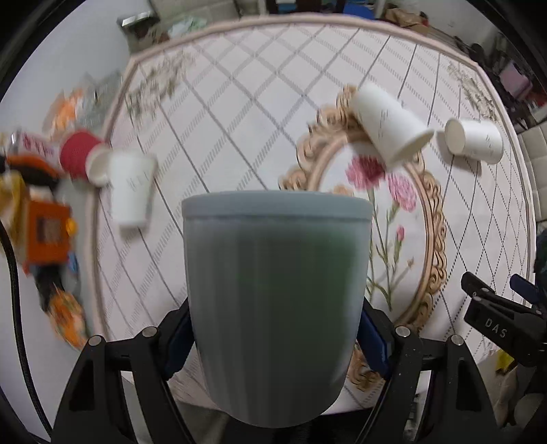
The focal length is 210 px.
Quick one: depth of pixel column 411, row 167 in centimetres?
21.7
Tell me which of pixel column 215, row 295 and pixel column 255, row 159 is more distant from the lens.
pixel column 255, row 159
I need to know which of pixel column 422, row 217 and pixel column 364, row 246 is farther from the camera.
pixel column 422, row 217
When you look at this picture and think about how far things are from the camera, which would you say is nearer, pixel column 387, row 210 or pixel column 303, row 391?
pixel column 303, row 391
